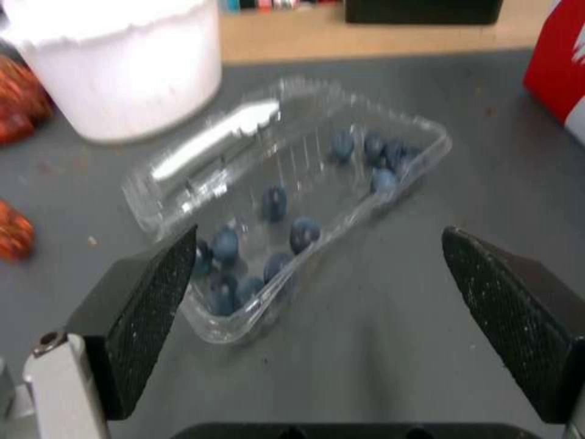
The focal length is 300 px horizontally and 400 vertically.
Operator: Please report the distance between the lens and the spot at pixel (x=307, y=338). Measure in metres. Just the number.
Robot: 0.166
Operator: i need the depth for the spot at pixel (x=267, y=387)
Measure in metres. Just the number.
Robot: 0.153
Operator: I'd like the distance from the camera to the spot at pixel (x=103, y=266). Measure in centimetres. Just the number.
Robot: 21.2
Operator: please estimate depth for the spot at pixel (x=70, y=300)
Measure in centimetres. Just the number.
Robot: 19.7
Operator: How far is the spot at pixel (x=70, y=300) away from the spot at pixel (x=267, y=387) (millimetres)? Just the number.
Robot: 145
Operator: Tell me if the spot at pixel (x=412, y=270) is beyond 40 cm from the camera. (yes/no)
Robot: No
